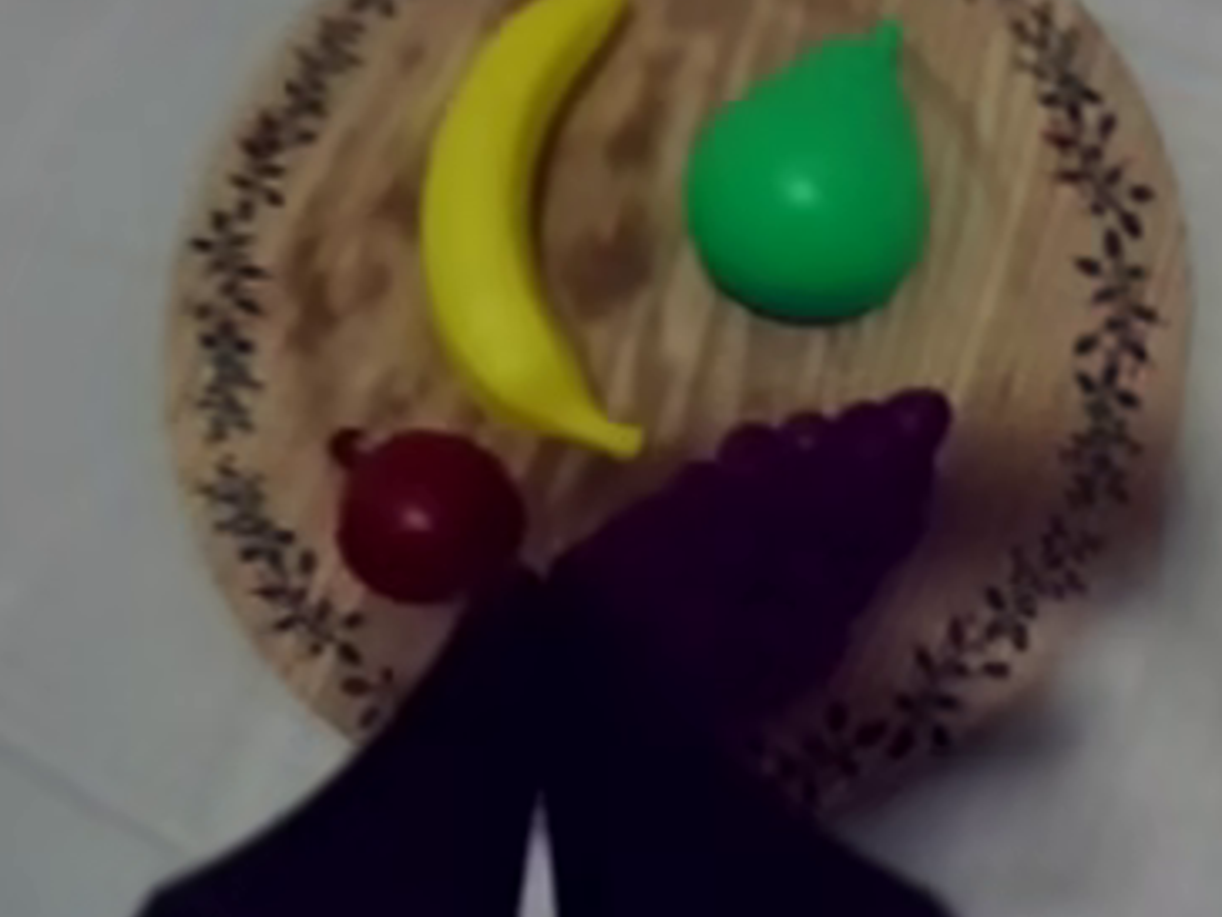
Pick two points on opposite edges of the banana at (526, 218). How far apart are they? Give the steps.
Physical size ≈ 12.4 cm
Edges: (519, 7), (535, 430)
Size in the image = √((535 − 519)² + (430 − 7)²) = 423 px
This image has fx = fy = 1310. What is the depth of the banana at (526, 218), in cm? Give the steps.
Depth = focal length × physical size ÷ size in the image = 1310 × 12.4 ÷ 423 = 38.4 cm
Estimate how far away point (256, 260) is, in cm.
40.0
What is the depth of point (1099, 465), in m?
0.32
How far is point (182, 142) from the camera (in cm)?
43.0
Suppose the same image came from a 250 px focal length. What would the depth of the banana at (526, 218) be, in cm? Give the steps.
Depth = focal length × physical size ÷ size in the image = 250 × 12.4 ÷ 423 = 7.3 cm
